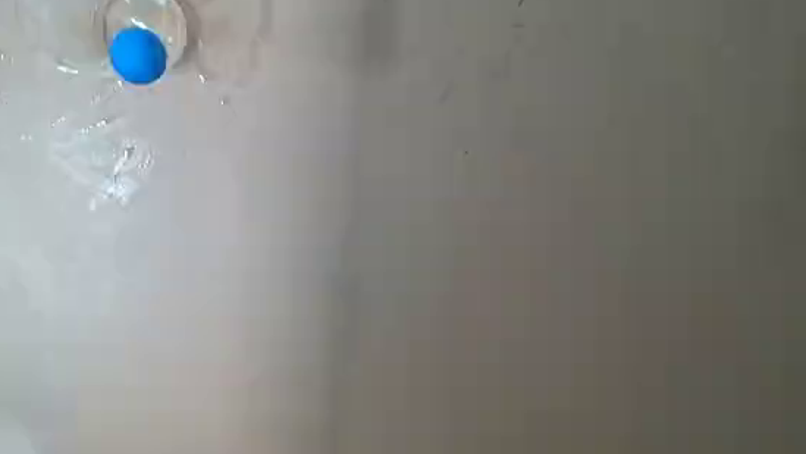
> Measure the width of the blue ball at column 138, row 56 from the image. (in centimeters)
3.4
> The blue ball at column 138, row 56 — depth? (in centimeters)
34.8
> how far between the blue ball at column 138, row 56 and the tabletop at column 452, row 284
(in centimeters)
35.3
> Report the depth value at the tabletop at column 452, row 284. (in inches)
22.3
